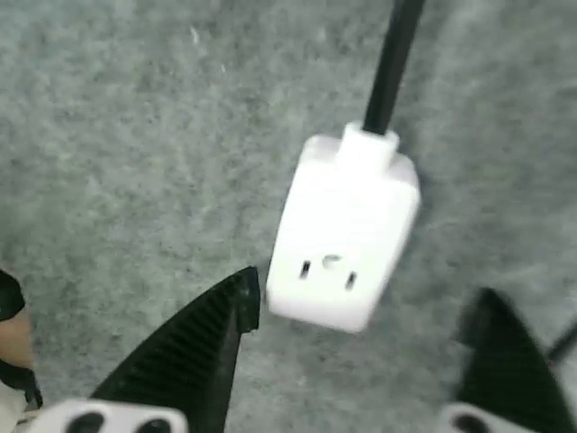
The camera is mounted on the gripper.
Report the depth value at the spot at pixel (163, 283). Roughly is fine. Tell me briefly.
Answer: 14 centimeters or so.
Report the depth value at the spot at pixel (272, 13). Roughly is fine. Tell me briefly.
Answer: 10 centimeters or so.
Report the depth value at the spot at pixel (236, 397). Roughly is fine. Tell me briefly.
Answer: 16 centimeters or so.
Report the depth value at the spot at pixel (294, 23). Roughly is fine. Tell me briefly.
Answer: 10 centimeters or so.
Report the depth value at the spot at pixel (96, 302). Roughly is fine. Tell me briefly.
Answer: 15 centimeters or so.
